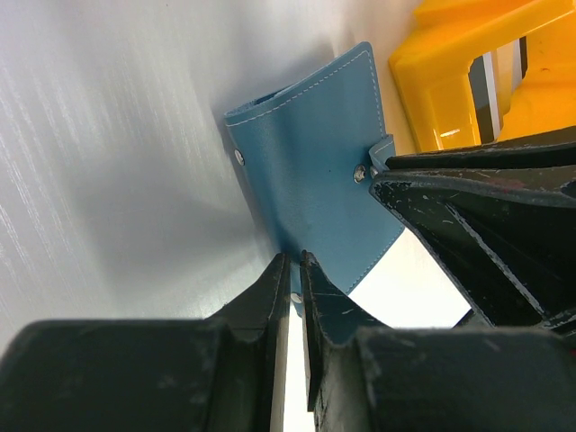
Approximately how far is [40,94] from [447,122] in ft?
0.538

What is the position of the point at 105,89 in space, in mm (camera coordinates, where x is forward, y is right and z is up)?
(105, -56, 38)

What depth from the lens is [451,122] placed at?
0.561 feet

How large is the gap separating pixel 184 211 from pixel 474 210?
0.105 meters

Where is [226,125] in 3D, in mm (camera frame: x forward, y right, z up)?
(124, -23, 32)

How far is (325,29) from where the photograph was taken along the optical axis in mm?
154

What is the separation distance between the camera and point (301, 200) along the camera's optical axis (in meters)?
0.146

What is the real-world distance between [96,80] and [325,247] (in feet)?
0.356

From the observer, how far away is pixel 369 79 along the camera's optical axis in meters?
0.154

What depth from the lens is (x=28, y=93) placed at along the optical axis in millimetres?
93

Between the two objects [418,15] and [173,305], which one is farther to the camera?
[418,15]

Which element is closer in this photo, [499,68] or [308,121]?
[308,121]

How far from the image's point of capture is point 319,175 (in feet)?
0.487

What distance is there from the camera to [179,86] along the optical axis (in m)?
0.119

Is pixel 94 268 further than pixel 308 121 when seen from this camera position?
No

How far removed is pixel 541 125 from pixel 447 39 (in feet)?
0.459

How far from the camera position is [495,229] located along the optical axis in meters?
0.120

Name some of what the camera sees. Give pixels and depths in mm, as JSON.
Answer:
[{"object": "card holder", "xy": [310, 166], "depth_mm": 144}]
